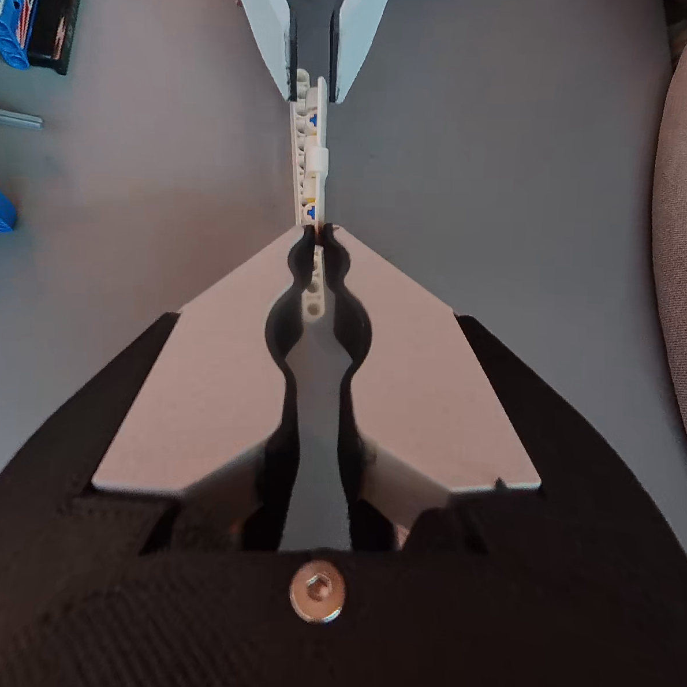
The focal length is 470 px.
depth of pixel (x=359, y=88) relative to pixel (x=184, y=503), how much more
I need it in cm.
12.3 cm, approximately.
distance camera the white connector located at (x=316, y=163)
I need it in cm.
I'd say 14.3 cm.
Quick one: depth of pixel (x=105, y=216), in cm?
15.3 cm or so.
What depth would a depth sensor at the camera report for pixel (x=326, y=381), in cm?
Close to 16.7 cm.
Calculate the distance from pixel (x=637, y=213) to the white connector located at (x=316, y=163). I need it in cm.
About 16.3 cm, straight-line.
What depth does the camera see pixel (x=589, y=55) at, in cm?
22.6 cm from the camera.
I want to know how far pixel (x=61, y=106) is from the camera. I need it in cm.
Looks like 15.4 cm.
